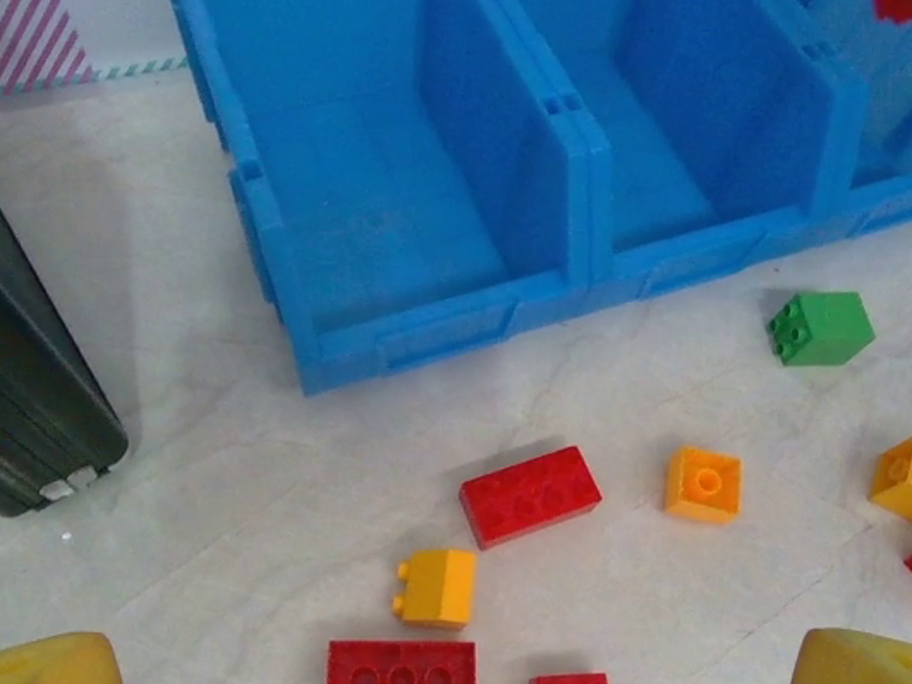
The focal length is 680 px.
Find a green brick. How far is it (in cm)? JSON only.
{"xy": [823, 327], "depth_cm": 37.4}
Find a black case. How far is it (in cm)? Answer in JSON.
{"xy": [14, 421], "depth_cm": 25.1}
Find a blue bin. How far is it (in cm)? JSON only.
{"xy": [464, 172], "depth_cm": 42.3}
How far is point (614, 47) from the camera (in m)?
0.485
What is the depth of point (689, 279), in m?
0.390
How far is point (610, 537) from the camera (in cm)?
34.5
